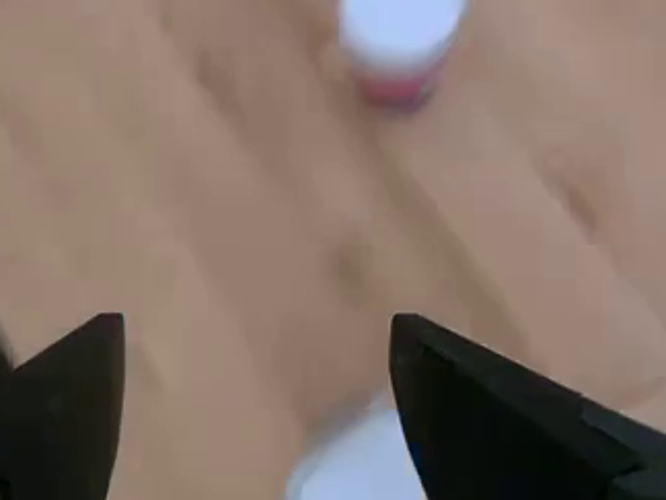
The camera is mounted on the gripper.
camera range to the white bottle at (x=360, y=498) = 8in
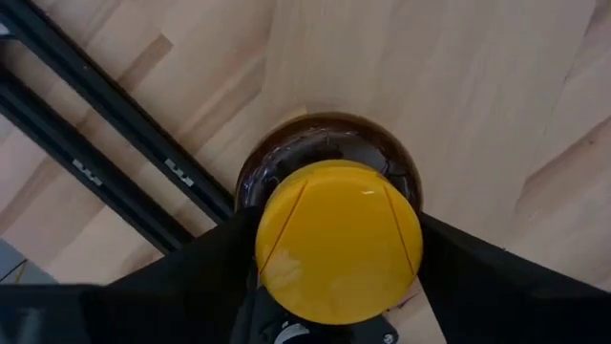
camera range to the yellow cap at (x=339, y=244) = 3in
